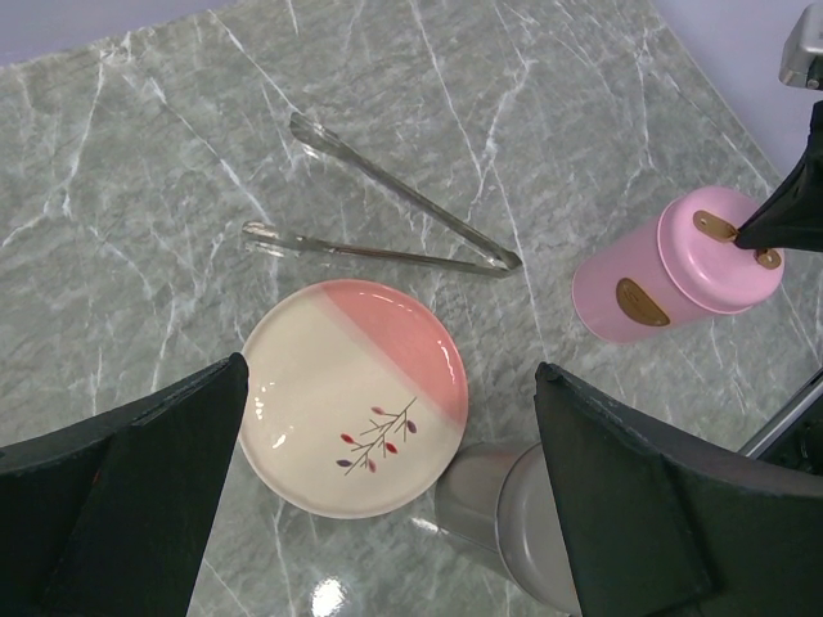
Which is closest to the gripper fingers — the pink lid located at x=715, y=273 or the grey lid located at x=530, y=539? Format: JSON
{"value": "grey lid"}
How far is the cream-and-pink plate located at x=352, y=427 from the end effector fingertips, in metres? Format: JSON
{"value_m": 0.309}
